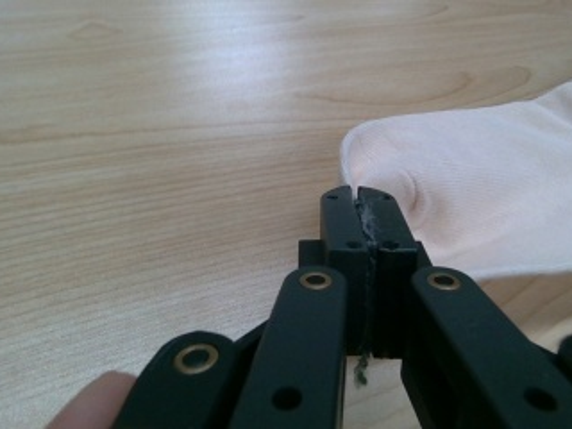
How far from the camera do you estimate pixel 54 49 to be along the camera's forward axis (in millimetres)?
170

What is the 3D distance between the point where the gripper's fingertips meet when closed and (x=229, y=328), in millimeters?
45

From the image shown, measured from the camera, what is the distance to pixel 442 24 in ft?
0.720

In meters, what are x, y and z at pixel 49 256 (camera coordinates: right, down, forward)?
(-0.072, 0.013, 0.123)

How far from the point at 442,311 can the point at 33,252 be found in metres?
0.120

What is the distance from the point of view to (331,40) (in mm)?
198

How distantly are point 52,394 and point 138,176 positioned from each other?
71mm

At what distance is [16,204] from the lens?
0.430 ft

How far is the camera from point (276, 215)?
139mm

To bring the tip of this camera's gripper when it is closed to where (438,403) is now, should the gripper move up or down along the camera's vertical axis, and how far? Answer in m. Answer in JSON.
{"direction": "down", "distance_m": 0.026}

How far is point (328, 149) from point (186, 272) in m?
0.075

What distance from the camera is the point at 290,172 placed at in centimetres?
15.0

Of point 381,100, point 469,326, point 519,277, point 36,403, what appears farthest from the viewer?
point 381,100

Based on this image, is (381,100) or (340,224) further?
(381,100)

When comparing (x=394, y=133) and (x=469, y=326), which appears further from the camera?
(x=394, y=133)

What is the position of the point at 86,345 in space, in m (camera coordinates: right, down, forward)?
(-0.055, 0.036, 0.111)

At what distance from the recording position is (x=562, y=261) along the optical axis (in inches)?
4.80

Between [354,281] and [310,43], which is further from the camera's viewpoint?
[310,43]

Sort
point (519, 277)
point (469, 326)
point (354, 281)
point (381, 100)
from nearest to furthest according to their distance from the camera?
1. point (469, 326)
2. point (354, 281)
3. point (519, 277)
4. point (381, 100)

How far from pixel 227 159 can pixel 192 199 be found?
2.2 cm

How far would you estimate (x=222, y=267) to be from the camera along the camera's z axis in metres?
0.127

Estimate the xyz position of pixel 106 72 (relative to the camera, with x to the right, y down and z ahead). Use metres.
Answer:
(-0.075, -0.060, 0.167)

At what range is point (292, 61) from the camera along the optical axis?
0.607 feet

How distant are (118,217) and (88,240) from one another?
12 mm

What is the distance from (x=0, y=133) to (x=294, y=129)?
4.20 inches

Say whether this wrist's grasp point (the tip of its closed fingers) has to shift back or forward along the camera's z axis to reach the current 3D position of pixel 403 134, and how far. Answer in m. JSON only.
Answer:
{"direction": "forward", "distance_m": 0.030}

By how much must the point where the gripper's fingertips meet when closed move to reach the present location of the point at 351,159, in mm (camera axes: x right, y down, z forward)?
(3, -25, 21)
